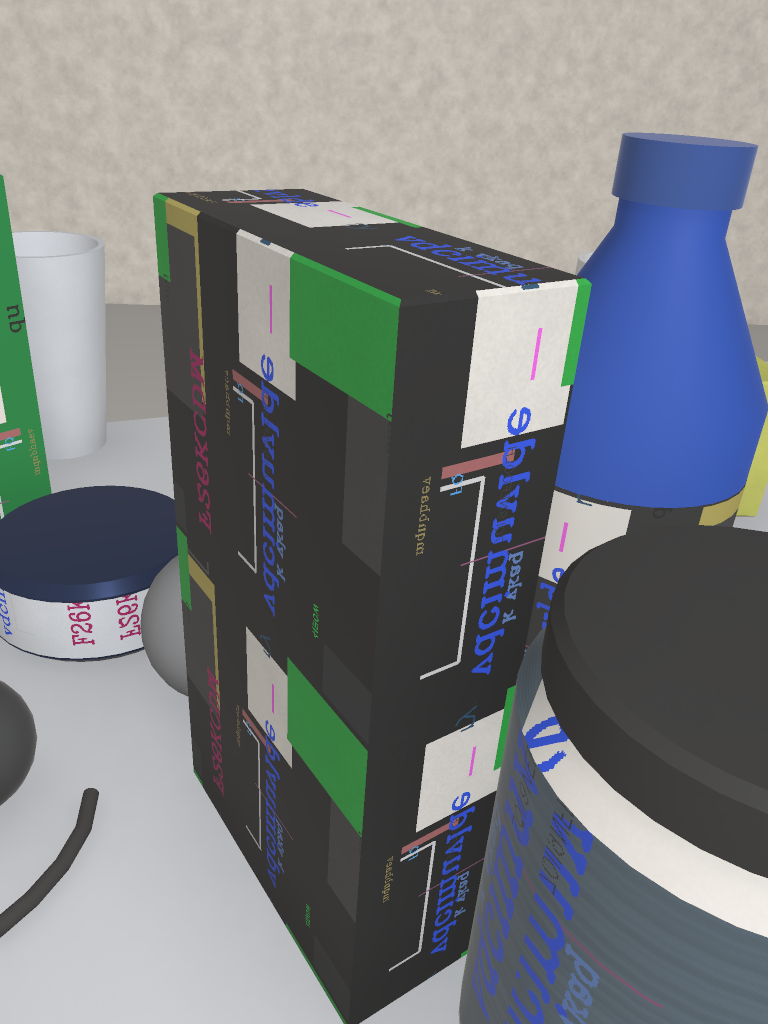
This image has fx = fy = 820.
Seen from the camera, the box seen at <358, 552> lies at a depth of 0.139 m.
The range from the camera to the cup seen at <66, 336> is 0.421 m.
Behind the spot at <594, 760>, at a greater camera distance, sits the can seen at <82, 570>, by 0.175 m.
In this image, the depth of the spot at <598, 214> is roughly 3.397 m.
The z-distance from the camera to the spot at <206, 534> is 0.202 m.
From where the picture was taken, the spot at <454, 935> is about 0.208 m away.
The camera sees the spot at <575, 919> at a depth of 0.133 m.
